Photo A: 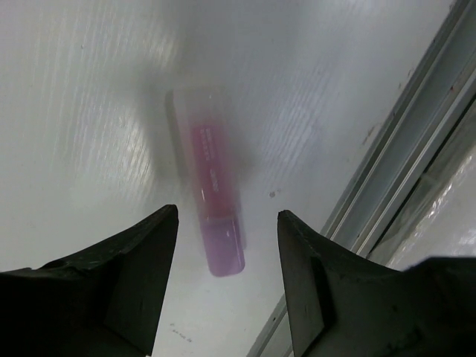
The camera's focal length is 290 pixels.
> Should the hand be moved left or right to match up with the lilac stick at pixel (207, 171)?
Left.
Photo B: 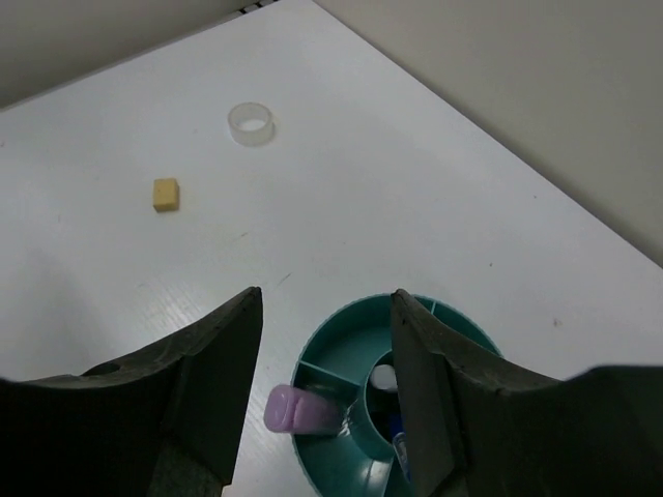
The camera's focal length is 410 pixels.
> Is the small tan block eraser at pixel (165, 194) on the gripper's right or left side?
Left.
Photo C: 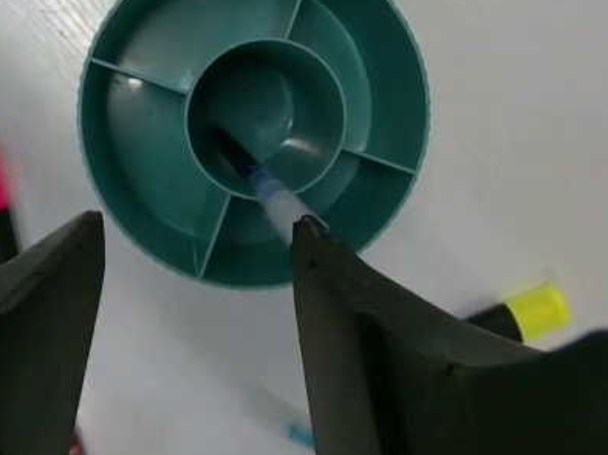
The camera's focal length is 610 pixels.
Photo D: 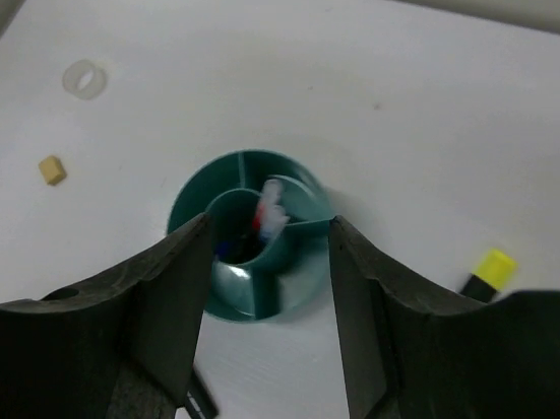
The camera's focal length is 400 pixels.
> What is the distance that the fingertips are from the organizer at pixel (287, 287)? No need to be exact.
0.25 metres.
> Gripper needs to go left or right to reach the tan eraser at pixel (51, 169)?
Left.
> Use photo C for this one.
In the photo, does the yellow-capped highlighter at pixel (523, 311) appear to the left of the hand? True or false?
False.
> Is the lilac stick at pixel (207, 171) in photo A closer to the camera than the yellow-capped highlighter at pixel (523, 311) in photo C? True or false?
True.
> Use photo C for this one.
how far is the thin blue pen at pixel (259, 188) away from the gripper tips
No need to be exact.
0.07 metres.
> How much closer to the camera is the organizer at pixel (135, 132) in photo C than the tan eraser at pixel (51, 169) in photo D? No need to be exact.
0.16 metres.
